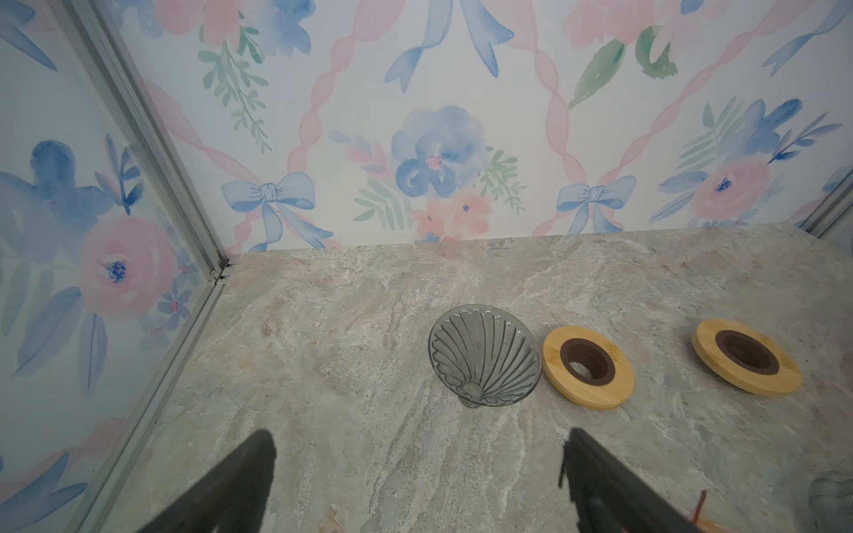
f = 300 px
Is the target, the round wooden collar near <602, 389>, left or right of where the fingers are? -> Right
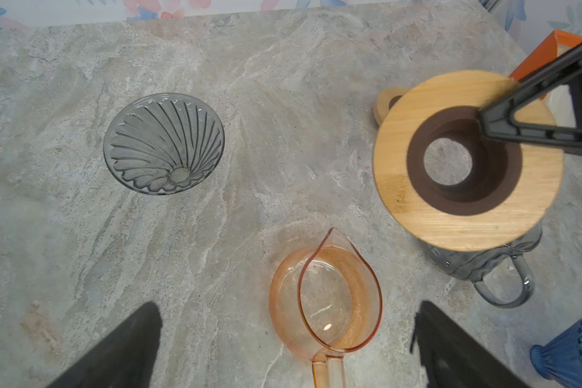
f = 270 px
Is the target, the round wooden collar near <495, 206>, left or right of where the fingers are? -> Right
